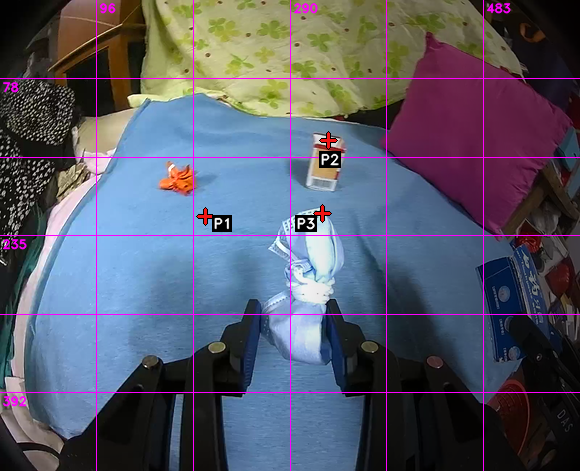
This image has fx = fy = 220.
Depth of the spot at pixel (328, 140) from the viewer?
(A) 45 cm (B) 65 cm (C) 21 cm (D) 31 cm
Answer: D
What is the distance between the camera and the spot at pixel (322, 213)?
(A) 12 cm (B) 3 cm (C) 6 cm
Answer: A
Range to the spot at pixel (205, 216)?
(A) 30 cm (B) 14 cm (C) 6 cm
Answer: A
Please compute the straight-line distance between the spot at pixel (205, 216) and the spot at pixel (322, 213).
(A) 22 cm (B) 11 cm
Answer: A
